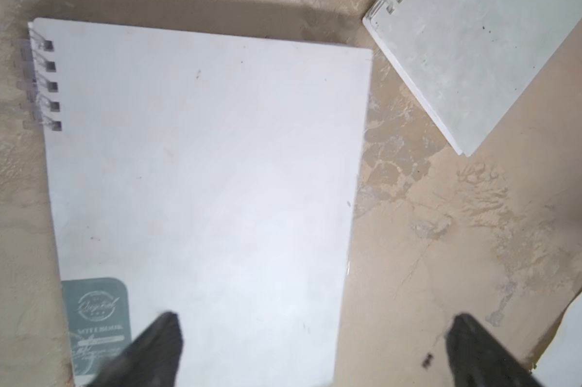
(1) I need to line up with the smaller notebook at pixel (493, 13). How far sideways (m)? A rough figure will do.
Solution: Right: 0.14 m.
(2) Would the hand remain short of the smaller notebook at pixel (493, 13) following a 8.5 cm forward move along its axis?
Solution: Yes.
